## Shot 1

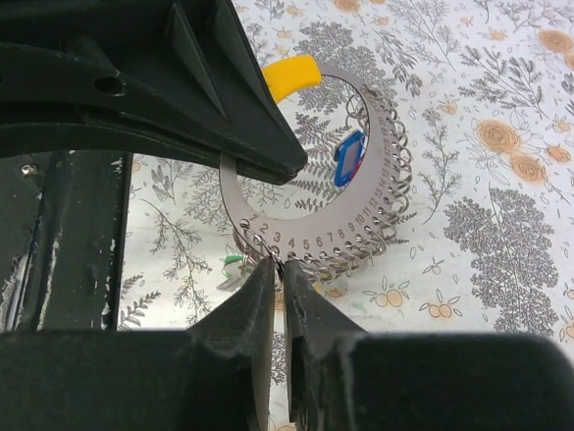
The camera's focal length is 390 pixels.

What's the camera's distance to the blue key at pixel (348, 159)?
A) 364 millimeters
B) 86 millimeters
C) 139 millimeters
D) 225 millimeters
D)
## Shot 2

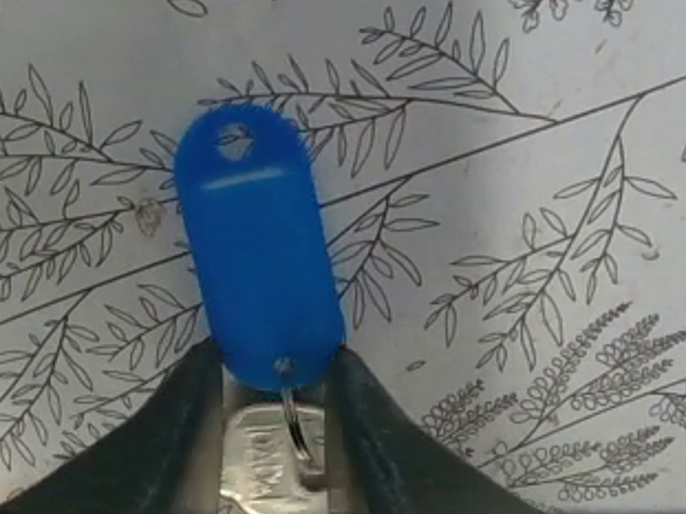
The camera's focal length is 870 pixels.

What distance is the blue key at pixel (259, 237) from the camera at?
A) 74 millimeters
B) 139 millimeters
B)
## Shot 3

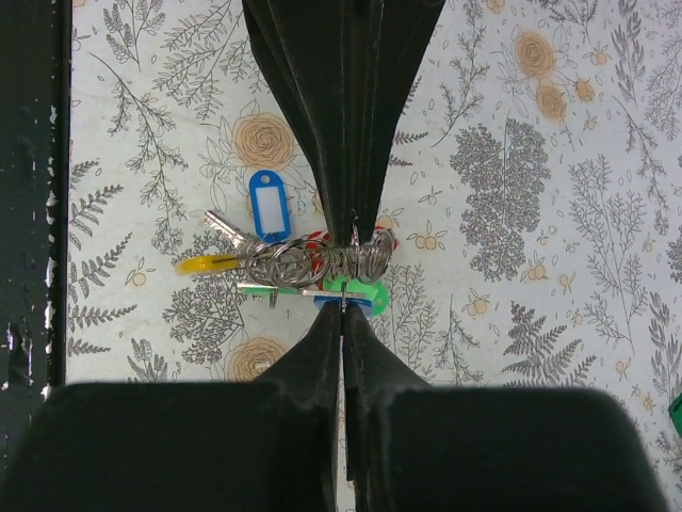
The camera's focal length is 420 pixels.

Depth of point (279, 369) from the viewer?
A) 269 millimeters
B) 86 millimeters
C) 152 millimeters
B)
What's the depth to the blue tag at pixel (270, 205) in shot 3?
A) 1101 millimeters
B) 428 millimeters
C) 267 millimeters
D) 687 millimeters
C)
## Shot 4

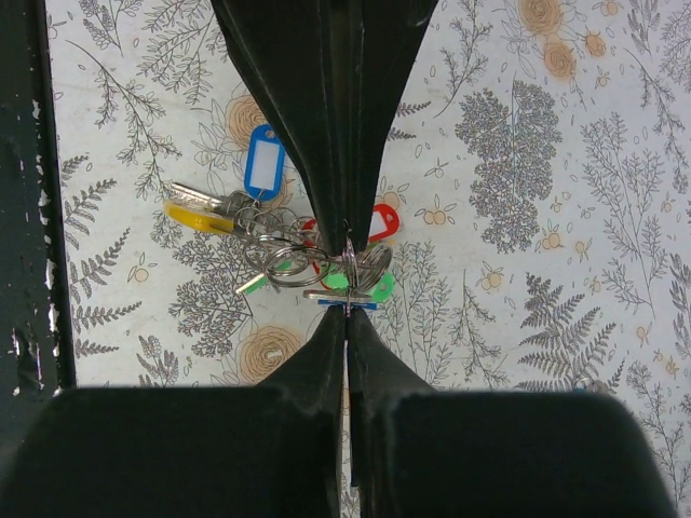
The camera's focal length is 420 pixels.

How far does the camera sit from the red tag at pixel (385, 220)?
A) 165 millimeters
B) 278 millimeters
B)
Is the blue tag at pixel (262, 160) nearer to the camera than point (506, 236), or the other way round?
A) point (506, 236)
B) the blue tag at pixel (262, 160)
B)
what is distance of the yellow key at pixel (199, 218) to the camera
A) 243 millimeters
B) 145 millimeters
A)
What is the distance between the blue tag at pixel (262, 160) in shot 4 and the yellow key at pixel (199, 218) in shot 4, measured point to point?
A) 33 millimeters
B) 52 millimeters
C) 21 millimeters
B)
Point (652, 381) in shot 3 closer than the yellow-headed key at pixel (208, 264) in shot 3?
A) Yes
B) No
B)
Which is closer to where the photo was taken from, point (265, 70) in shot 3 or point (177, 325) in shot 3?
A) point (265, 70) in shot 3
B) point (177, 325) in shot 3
A)
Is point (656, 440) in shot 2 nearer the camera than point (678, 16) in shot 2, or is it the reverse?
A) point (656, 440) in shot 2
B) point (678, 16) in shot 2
B)
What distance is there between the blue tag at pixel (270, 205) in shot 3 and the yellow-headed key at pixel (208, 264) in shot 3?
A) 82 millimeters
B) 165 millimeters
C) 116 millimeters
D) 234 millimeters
C)
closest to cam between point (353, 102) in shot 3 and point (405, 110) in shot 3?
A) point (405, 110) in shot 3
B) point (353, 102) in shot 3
B)
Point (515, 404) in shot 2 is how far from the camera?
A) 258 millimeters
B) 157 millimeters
B)
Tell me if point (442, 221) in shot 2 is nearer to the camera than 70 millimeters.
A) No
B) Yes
A)
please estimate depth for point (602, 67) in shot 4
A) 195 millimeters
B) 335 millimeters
B)
